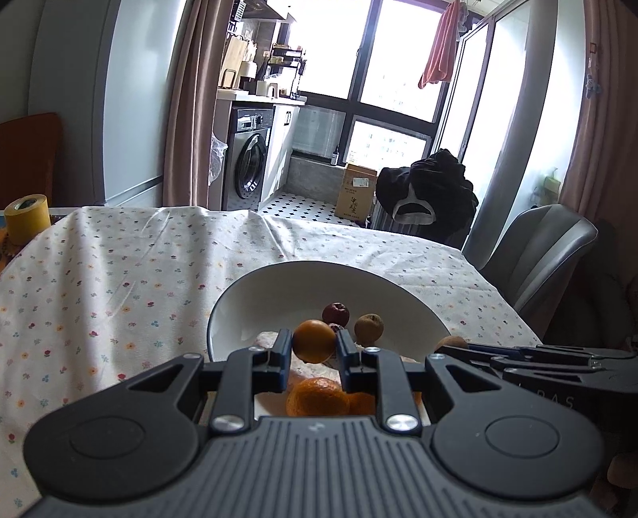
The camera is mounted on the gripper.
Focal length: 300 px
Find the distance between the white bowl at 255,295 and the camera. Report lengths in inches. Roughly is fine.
10 inches

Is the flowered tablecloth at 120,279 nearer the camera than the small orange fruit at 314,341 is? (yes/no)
no

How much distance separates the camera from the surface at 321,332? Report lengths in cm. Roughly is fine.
14 centimeters

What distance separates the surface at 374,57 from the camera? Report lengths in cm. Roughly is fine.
214 centimeters

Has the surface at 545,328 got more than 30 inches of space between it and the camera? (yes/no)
yes

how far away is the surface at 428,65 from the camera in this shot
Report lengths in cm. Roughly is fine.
163 centimeters

